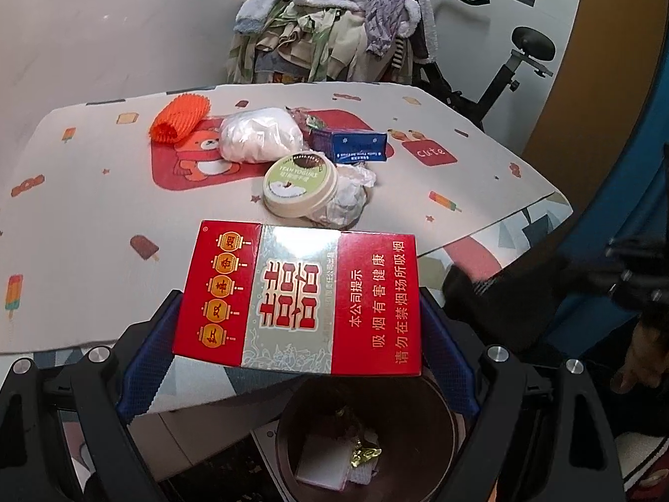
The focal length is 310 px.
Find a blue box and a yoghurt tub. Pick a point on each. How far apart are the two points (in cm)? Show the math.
Blue box: pixel (348, 143), depth ≈ 37.4 cm
Yoghurt tub: pixel (300, 183), depth ≈ 33.0 cm
Difference across the image ≈ 8.1 cm
Depth difference = 37.4 - 33.0 = 4.4 cm
Straight-line distance = √(difference across the image² + depth difference²) = √(8.1² + 4.4²) = 9.2 cm
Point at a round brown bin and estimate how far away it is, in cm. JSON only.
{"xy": [442, 434], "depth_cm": 32.5}
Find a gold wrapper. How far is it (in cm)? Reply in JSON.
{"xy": [364, 456], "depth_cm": 41.4}
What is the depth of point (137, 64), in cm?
99.0
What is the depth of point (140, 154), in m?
0.40
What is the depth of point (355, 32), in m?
0.87
